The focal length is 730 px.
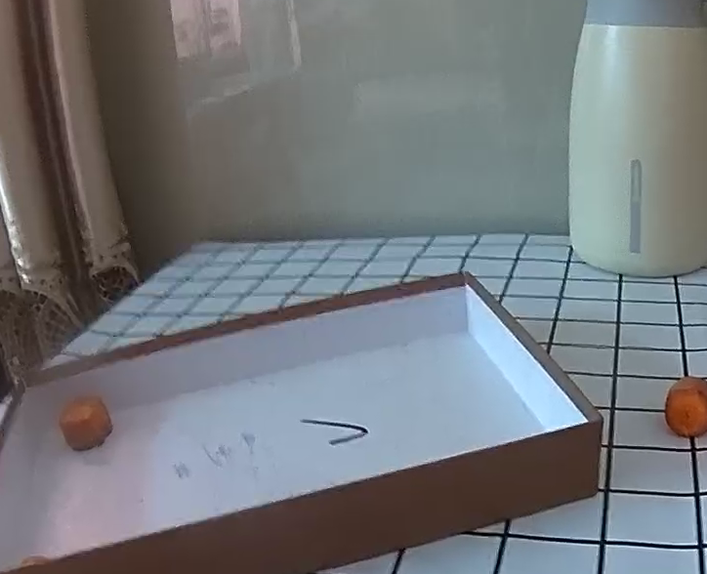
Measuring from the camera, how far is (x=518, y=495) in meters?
0.33

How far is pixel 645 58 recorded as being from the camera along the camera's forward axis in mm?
516

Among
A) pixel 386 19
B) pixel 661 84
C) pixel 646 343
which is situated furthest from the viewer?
pixel 386 19

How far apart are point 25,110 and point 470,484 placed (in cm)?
65.6

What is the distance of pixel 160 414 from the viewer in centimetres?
47.7

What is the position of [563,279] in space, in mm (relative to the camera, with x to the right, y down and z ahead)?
(173, -8, 591)

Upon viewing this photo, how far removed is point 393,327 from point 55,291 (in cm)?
45.8

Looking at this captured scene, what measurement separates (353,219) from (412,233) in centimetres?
6.6

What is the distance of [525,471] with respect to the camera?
0.32 m

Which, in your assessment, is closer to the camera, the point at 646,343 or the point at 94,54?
the point at 646,343

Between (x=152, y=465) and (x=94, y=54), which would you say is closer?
(x=152, y=465)

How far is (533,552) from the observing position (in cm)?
30.9

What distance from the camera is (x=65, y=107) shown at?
29.43 inches

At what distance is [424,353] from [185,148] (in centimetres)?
45.3

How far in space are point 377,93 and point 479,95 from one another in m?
0.10

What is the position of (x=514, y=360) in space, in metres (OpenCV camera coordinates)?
(0.097, 0.044, 0.434)

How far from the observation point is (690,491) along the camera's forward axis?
0.33m

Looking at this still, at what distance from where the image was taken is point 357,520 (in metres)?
0.32

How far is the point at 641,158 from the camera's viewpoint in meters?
0.54

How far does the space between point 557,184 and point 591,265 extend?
113mm

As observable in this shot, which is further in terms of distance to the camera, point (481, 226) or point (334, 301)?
point (481, 226)

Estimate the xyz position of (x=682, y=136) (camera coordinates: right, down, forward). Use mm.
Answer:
(249, -129, 529)

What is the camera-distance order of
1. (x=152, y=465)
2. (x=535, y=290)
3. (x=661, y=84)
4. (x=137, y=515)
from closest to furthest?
(x=137, y=515) < (x=152, y=465) < (x=661, y=84) < (x=535, y=290)
